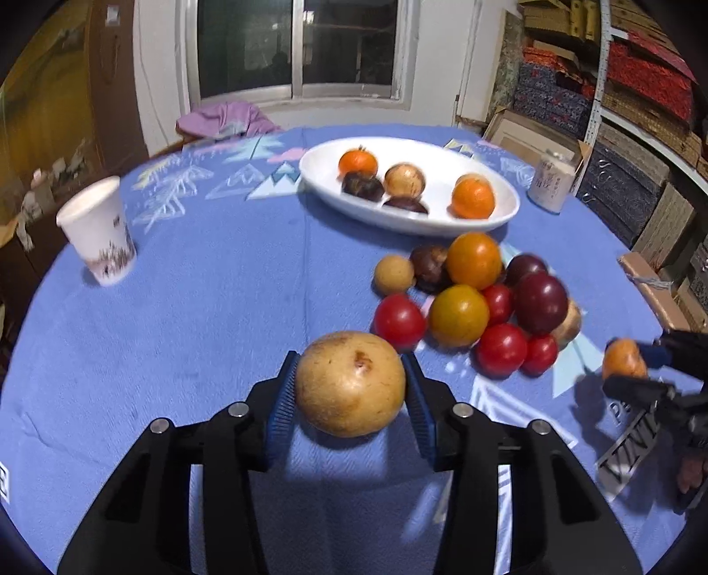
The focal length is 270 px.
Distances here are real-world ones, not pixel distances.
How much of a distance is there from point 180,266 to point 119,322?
7.4cm

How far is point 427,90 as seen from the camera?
112.3 centimetres

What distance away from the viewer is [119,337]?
0.148m

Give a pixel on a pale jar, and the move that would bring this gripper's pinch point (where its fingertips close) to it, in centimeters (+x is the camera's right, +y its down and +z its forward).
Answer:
(553, 182), offset (29.9, -19.6, 16.2)

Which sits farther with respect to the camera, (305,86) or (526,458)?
(305,86)

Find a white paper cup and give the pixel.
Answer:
[100, 230]

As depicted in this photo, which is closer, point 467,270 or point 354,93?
point 467,270

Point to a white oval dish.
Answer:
(443,221)

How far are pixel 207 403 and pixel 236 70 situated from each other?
1526 mm

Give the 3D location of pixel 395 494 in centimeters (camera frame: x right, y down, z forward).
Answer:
(2.2, 9.7, 10.2)

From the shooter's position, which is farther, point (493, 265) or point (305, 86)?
point (305, 86)

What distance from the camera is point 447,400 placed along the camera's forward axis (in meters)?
0.084

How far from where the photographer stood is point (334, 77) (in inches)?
43.17

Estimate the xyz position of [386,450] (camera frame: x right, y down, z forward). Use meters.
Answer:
(0.018, 0.079, 0.119)

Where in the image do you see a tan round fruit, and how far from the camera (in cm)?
(350, 384), 9.1 cm

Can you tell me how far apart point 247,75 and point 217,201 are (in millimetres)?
1273

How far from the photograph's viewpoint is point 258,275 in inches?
7.85

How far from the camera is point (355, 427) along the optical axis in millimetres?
91

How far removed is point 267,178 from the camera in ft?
1.061

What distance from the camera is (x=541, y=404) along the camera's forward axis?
13.1 centimetres

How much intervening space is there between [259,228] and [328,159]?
0.477 ft
